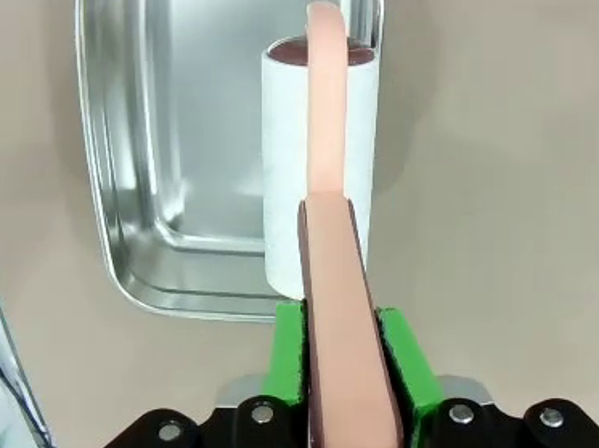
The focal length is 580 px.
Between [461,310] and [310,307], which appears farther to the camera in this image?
[461,310]

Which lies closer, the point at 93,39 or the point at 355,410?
the point at 355,410

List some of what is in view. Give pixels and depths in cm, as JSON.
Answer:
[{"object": "pan", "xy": [161, 93], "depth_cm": 29.6}, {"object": "roller", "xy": [313, 172], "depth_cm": 18.5}]

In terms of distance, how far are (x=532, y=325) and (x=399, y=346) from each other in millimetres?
268

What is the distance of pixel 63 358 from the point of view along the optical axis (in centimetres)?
40.0

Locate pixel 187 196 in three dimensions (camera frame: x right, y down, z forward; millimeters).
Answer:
(-64, -15, 326)

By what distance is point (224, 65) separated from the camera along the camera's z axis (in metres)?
0.288

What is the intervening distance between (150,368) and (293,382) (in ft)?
1.007

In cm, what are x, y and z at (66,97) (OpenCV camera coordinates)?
(-13.0, -6.8, 30.1)

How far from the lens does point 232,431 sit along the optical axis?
4.20 inches

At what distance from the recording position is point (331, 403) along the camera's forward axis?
4.51 inches

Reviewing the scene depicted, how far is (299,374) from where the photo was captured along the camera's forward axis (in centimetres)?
12.1

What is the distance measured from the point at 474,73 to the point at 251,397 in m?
0.226

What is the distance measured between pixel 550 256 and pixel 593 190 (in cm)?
5.0

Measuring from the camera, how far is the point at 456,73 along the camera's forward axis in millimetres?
283

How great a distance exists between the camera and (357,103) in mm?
198

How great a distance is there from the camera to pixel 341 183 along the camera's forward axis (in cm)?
18.7

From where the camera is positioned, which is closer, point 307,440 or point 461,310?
point 307,440
